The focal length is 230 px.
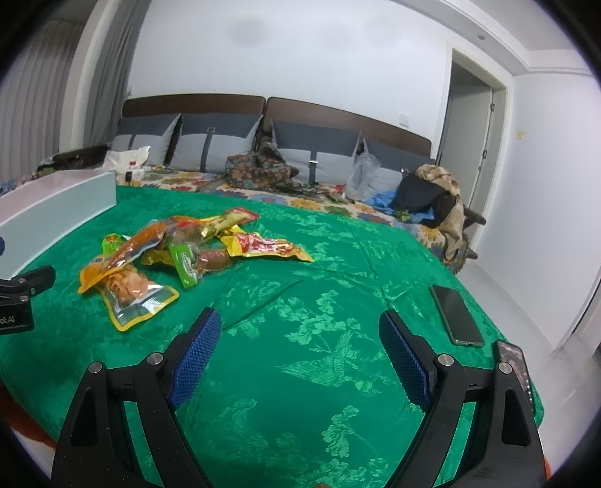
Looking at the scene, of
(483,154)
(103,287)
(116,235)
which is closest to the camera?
(103,287)

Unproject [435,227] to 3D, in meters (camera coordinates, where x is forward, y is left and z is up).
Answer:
(1.148, -0.781, 0.120)

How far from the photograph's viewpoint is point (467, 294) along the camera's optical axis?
0.408m

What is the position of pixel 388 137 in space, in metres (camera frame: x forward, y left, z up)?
(1.450, -0.659, 0.803)

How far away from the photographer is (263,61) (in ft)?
4.175

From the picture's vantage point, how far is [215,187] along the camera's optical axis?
1062 millimetres

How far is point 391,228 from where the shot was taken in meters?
0.729

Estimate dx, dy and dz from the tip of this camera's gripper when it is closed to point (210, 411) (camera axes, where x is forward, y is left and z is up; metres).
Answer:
(0.023, 0.075, -0.102)

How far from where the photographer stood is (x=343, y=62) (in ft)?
4.168

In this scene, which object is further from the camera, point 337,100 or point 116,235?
point 337,100

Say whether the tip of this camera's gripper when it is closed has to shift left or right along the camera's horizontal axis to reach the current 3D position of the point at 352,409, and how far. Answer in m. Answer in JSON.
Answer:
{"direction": "right", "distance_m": 0.050}

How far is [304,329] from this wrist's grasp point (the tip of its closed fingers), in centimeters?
15.2

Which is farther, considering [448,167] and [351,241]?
[448,167]

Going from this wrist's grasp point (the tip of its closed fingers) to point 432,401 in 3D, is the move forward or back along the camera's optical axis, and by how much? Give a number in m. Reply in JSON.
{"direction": "back", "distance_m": 0.076}

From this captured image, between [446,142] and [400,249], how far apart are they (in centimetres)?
256.3

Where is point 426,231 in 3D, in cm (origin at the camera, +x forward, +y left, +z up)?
(108.4, -68.0, 9.4)

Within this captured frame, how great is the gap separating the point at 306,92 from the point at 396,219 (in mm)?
1085

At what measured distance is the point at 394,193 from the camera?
1363 mm

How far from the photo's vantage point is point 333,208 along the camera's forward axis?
3.494ft

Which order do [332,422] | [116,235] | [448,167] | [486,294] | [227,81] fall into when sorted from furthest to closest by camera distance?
1. [448,167]
2. [486,294]
3. [227,81]
4. [116,235]
5. [332,422]

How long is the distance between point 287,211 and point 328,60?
1425mm

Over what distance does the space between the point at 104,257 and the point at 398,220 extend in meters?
1.200

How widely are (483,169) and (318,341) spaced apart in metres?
2.627

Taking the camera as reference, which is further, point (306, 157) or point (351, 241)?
point (306, 157)

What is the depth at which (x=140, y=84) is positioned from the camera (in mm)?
1262

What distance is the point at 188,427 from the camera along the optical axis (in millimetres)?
131

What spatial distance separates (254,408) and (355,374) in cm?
11.1
